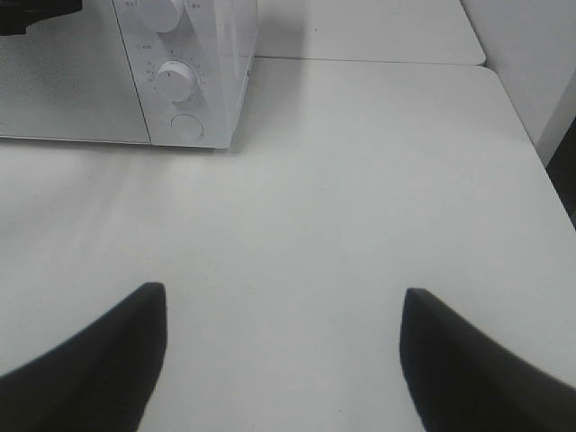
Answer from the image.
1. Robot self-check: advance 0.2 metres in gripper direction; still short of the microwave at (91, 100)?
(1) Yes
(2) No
1
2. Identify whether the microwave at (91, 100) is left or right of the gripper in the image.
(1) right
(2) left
2
